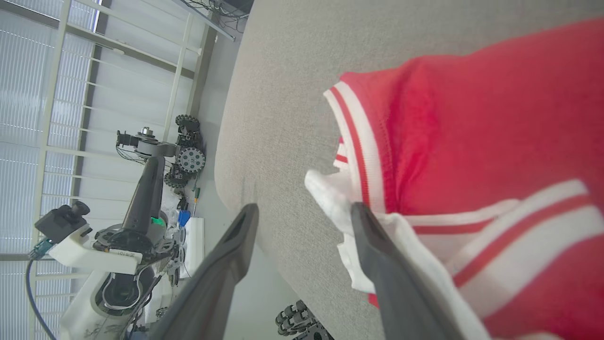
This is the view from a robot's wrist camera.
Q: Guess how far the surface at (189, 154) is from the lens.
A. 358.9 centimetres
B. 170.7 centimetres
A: B.
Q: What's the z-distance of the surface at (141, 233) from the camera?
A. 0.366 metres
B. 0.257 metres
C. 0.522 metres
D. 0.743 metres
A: B.
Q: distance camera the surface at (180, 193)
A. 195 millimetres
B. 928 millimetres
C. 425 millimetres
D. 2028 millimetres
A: D.
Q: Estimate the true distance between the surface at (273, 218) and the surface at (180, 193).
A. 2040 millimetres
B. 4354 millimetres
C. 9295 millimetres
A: A.
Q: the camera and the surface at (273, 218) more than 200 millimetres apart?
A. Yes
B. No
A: A.
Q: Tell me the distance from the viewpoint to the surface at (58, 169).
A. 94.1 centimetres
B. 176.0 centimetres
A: B.
